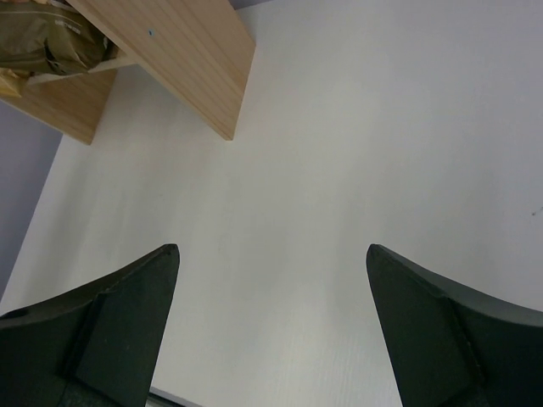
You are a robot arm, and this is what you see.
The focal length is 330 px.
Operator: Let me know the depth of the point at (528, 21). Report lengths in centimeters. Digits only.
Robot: 42.0
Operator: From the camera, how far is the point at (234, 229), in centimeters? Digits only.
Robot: 50.9
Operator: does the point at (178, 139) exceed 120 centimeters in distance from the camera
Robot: no
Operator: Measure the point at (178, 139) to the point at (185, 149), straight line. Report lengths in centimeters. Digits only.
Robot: 3.2
